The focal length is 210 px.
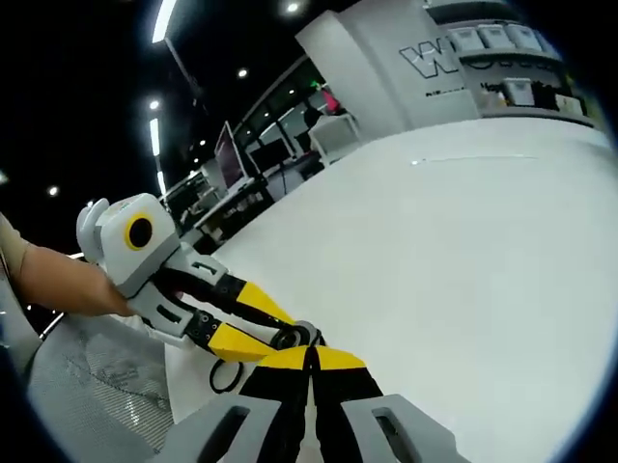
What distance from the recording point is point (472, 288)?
110mm

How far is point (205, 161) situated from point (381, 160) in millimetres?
4908

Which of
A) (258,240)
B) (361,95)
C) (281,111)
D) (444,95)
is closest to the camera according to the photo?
(258,240)

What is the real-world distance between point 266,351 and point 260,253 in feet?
0.848

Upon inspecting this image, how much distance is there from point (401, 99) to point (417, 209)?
7.111ft

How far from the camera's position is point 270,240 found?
38.9cm

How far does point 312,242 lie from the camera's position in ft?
0.971

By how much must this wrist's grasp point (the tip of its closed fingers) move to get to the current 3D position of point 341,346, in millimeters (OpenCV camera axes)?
(17, 12, 7)

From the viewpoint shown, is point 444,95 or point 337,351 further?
point 444,95

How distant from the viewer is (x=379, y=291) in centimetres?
15.9

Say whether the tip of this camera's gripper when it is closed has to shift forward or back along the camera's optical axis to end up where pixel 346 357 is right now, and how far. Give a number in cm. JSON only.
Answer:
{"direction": "back", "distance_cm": 3.8}

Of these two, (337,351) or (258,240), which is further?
(258,240)

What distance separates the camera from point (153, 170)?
9.467ft

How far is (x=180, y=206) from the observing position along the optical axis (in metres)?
2.799

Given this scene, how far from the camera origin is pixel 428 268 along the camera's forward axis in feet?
0.493

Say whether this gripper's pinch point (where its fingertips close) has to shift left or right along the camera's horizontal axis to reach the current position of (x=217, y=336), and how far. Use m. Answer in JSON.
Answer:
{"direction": "left", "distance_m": 0.067}

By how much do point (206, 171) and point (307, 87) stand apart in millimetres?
3020

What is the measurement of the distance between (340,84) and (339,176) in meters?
2.046

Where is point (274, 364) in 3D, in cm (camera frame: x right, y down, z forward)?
(-1.6, 5.3, 7.8)

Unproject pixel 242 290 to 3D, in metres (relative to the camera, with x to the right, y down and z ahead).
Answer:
(-0.053, 0.036, 0.148)

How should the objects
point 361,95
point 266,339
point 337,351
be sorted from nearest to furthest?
1. point 337,351
2. point 266,339
3. point 361,95

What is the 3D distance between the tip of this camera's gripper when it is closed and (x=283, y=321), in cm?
3.0

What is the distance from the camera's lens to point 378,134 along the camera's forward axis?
2001 mm

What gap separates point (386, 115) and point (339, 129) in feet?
2.344

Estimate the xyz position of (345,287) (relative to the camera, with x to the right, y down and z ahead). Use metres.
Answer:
(0.031, 0.041, 0.184)

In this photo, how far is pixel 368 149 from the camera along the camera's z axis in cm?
81.2

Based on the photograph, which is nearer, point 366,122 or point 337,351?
point 337,351
